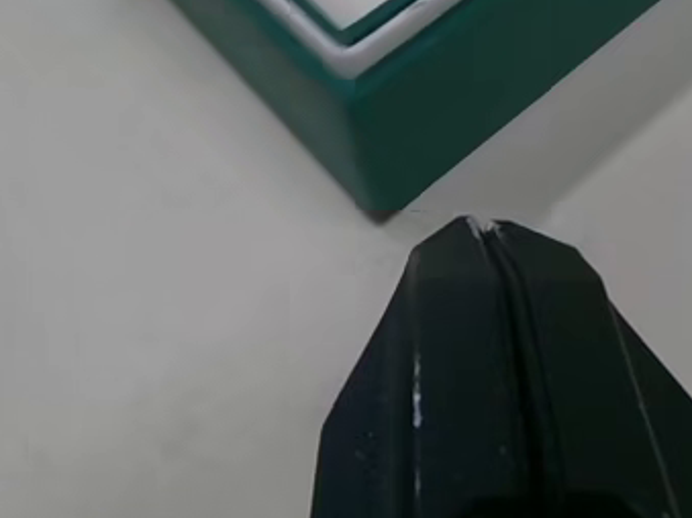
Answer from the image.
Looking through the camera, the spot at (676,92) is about 8 in away.
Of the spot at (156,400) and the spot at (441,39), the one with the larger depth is the spot at (156,400).
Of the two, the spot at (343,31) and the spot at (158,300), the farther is the spot at (158,300).
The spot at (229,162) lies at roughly 8 in from the camera.
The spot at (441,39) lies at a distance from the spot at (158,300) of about 4 in.
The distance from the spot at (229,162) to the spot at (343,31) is 3 in.
